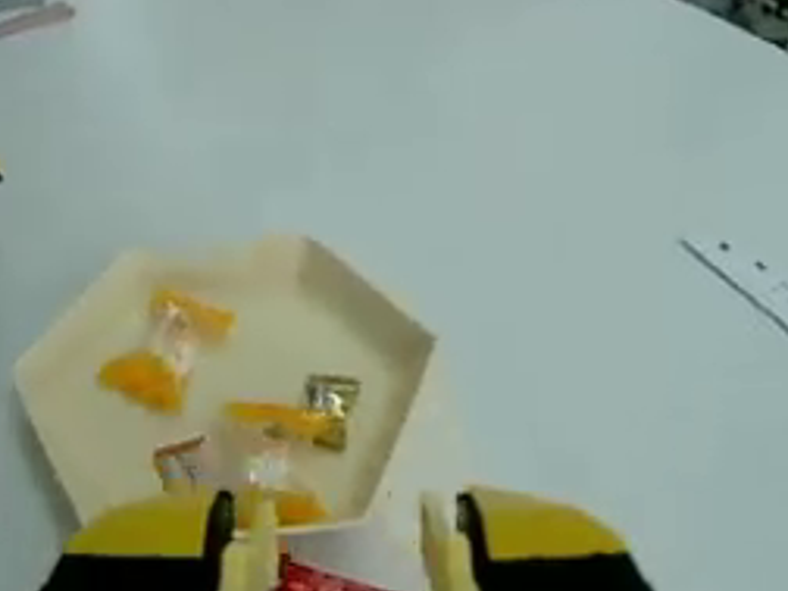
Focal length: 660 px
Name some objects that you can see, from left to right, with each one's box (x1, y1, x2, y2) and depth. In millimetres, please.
1. beige hexagonal tray: [13, 235, 435, 535], 393 mm
2. gold candy packet: [303, 375, 360, 450], 334 mm

